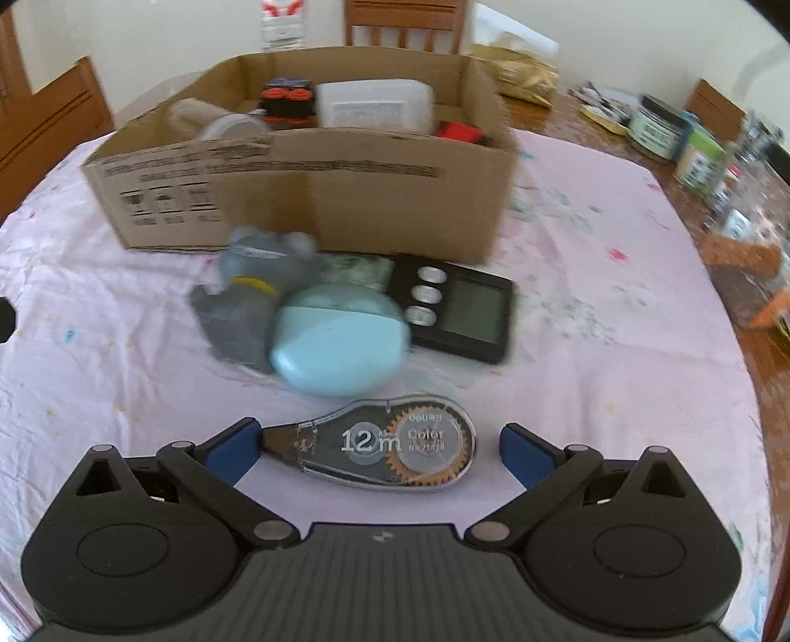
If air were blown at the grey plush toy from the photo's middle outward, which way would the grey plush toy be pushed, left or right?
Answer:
Left
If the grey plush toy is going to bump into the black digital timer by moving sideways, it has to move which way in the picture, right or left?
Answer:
Right
